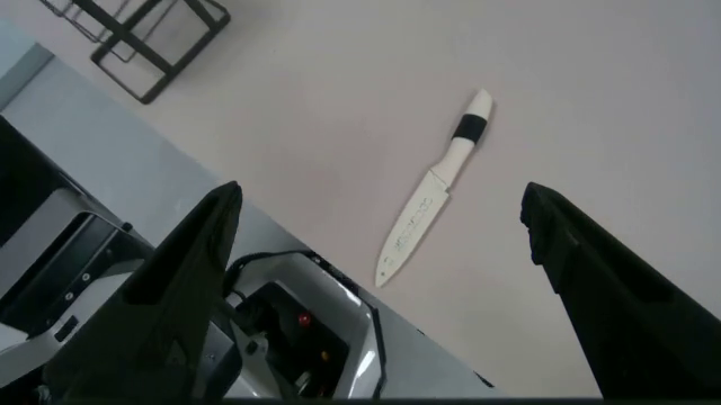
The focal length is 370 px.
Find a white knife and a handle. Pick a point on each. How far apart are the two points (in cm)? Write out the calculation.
White knife: at (426, 201), depth ≈ 32.3 cm
Handle: at (471, 125), depth ≈ 32.1 cm
Difference in the image plane ≈ 7.7 cm
Depth difference = 32.3 - 32.1 = 0.2 cm
Straight-line distance = √(difference in the image plane² + depth difference²) = √(7.7² + 0.2²) = 7.7 cm
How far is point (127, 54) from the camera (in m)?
0.453
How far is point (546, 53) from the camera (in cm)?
33.2
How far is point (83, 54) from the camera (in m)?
0.477
